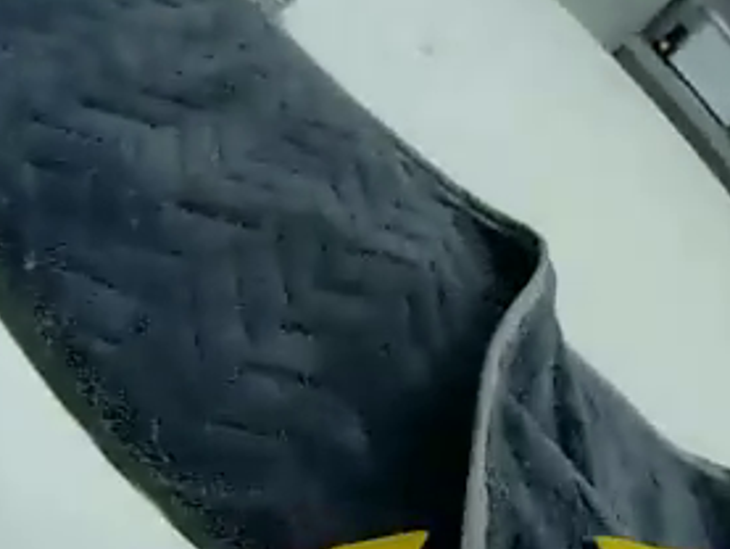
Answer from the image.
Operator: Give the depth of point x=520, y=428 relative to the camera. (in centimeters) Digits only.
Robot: 14.3
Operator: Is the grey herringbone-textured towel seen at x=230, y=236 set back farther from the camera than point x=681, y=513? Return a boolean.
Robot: false
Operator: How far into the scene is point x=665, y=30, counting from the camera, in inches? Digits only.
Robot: 76.5
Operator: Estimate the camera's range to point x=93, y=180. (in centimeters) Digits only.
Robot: 14.8
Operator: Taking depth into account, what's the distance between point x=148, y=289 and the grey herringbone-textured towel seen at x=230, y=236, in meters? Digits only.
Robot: 0.033
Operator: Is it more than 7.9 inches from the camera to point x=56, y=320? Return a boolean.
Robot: false
